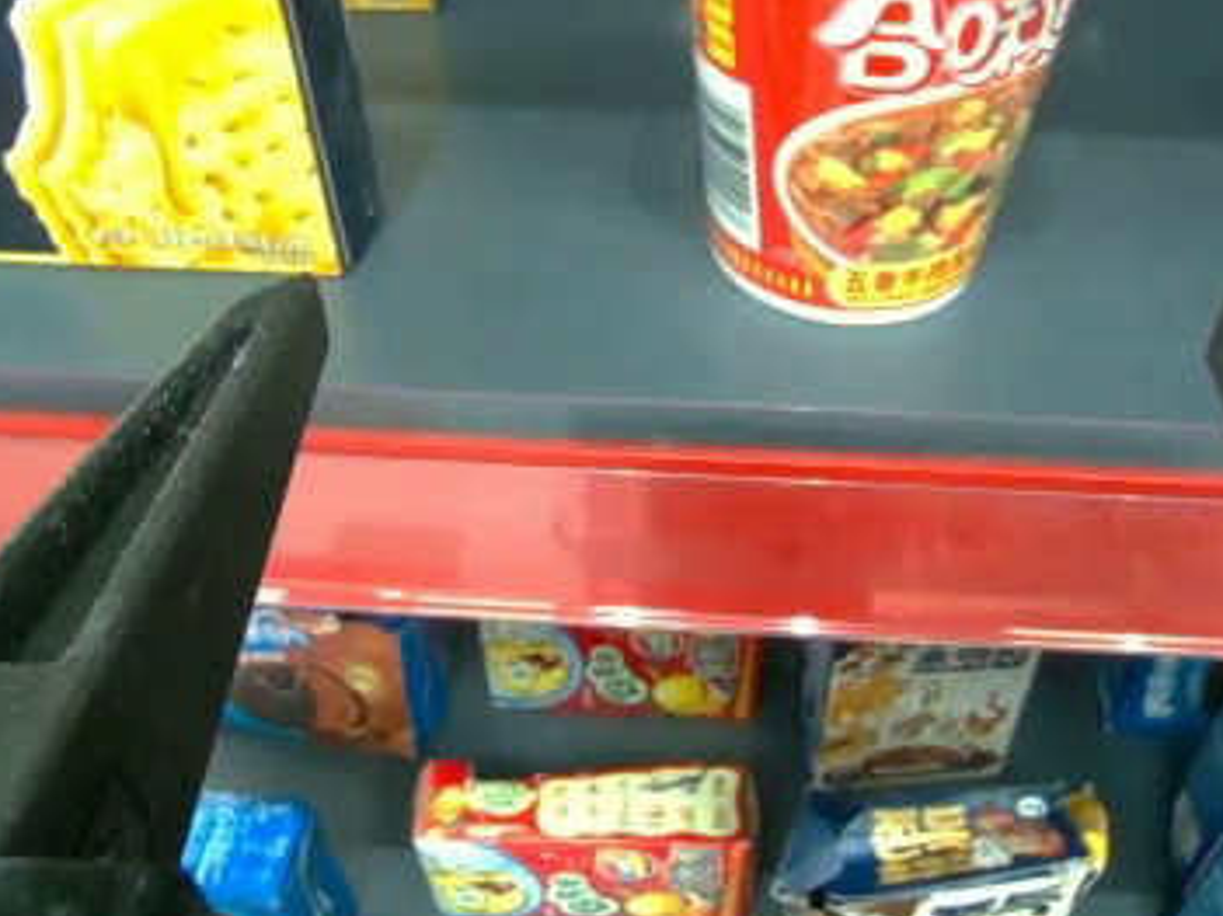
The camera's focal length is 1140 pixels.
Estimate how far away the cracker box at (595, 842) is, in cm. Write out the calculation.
Actual size ≈ 15.0 cm
Edges: (415, 840), (753, 845)
Apparent size = √((753 − 415)² + (845 − 840)²) = 338 px
Depth = focal length × actual size / apparent size = 1140 × 15.0 / 338 = 50.6 cm
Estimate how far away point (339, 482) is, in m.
0.23
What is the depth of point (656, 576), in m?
0.24
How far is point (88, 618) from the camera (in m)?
0.08
